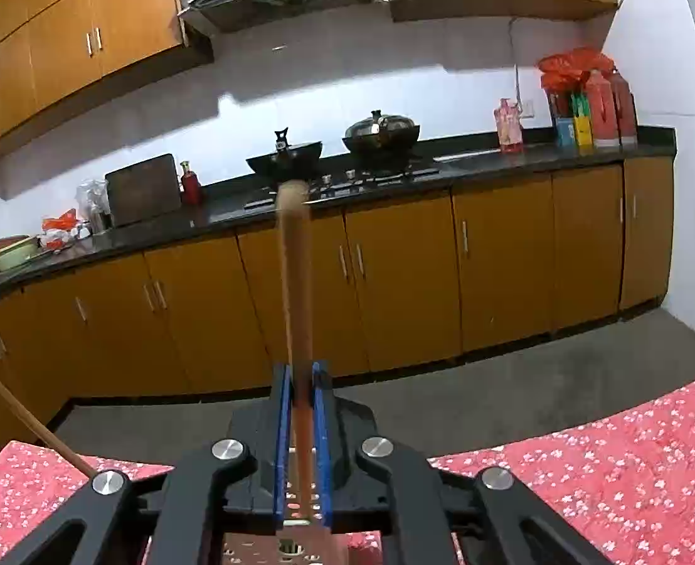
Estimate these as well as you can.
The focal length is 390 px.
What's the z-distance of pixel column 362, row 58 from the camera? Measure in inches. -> Around 63 in.
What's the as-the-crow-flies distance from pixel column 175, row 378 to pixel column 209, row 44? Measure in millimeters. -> Somewhere around 1564 mm.
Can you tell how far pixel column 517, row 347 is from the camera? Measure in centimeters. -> Pixel column 517, row 347 sits about 155 cm away.
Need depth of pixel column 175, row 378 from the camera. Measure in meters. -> About 1.51 m.
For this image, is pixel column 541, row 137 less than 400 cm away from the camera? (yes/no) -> yes
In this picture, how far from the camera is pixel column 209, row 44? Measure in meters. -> Roughly 1.51 m.
